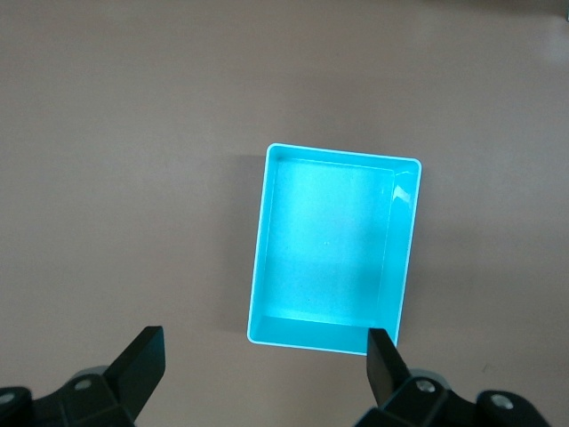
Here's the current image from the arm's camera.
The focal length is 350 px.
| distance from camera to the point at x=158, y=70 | 626 mm |
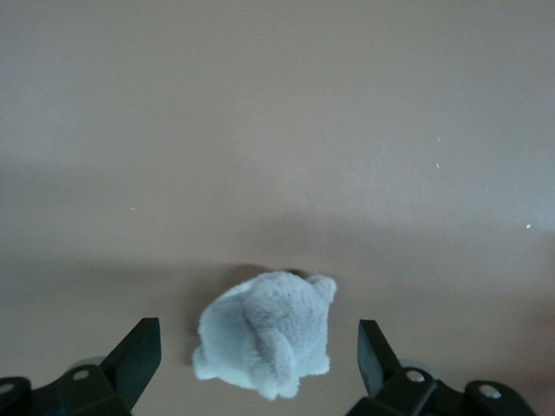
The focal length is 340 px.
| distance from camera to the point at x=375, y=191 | 295 mm |
